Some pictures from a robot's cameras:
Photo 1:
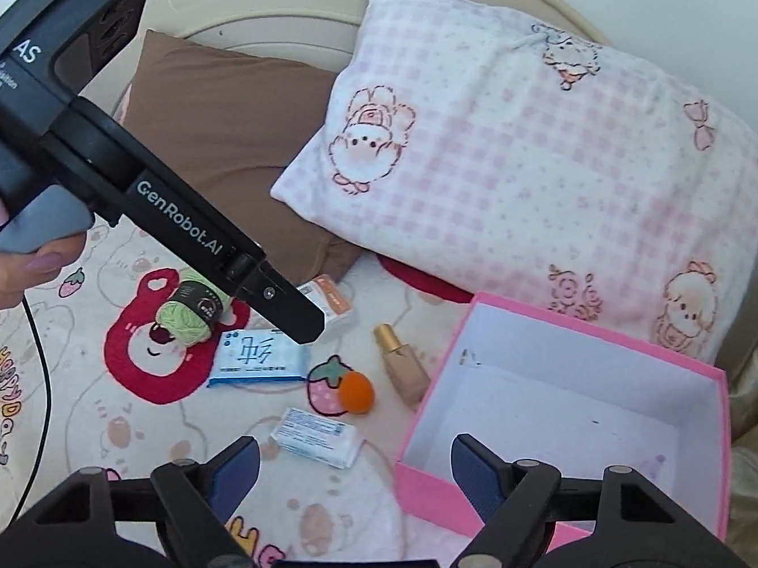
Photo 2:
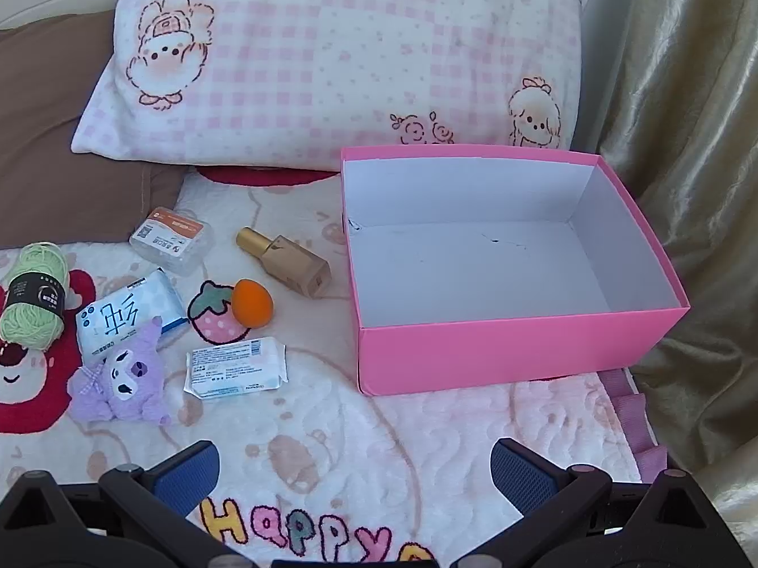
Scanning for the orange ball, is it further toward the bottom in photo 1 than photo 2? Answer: yes
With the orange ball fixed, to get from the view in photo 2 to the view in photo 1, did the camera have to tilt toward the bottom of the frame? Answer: no
